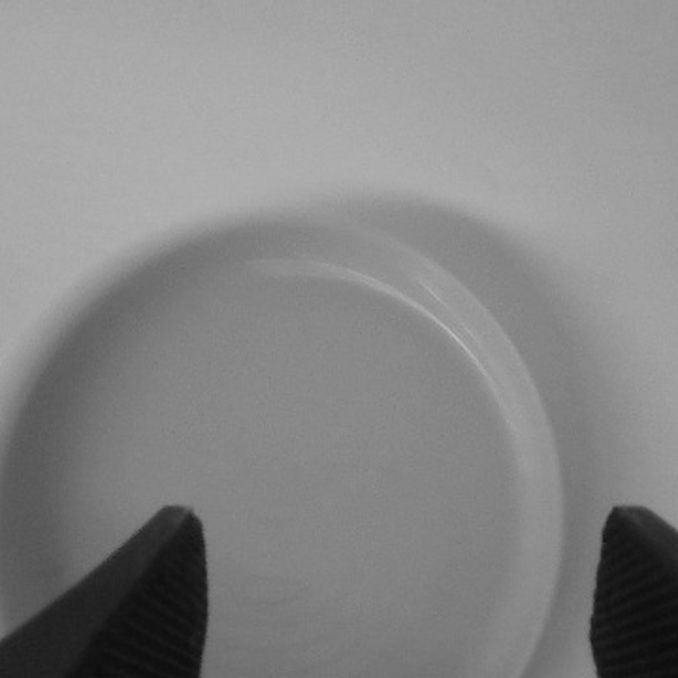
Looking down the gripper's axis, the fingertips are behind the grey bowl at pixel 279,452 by fourteen centimetres.
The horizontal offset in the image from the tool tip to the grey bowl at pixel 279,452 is three centimetres to the left.
